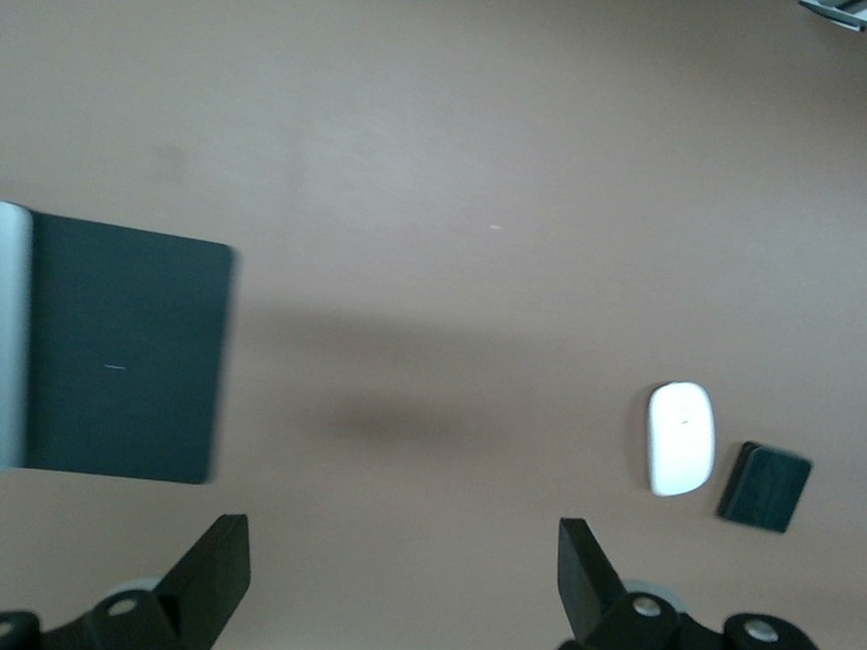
physical length of the white mouse at pixel <679, 412>: 10.7 centimetres
the white mouse at pixel <679, 412> est. width: 6.2 centimetres
